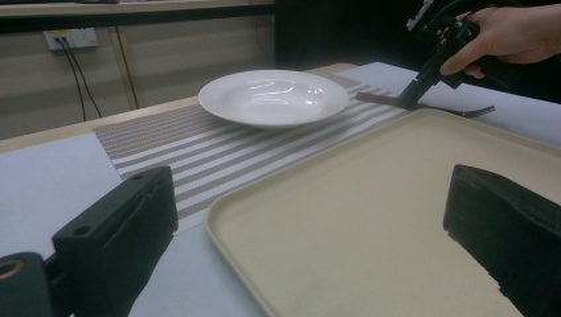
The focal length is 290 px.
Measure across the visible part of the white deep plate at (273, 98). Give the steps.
Physical span ≈ 20.6 cm
Edges: (199, 99), (348, 99)
Span in the image = 348 - 199 = 149 px
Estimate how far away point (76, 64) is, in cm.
119.2
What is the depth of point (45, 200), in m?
0.27
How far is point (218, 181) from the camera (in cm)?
29.4
